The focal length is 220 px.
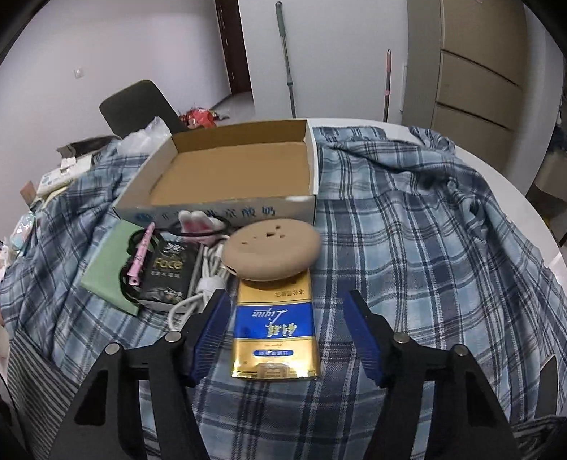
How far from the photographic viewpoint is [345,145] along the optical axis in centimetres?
30.6

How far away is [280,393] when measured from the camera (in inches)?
4.68

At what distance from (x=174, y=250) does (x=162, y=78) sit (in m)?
2.655

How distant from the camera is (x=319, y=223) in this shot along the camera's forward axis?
0.220 meters

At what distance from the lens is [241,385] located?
12.4cm

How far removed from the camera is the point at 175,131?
91.3 centimetres

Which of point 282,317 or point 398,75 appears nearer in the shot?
point 282,317

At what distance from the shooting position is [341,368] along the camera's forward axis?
126mm

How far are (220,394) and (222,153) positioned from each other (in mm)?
321

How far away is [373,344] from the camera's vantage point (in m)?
0.068

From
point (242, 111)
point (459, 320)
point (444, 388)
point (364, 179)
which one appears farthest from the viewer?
point (242, 111)

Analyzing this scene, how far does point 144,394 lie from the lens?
0.113 metres

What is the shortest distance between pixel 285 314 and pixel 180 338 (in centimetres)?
8.6

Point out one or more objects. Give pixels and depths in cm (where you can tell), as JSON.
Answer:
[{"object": "white coiled cable", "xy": [199, 283]}, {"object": "gold-and-blue foil packet", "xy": [275, 332], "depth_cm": 13.4}, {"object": "tan rounded pebble-shaped cushion", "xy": [272, 249], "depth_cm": 15.8}, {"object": "black sachet", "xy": [165, 273], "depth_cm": 16.4}, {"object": "blue plaid cloth", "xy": [411, 247], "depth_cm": 18.6}, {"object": "green flat sheet", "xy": [108, 262], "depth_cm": 16.9}]

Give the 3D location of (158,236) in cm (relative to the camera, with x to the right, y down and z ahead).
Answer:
(-13.7, 0.7, 21.7)

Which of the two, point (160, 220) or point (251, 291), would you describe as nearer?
point (251, 291)

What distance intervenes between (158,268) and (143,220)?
0.290ft

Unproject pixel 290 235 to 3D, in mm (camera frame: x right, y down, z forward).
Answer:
(5, 5, 172)
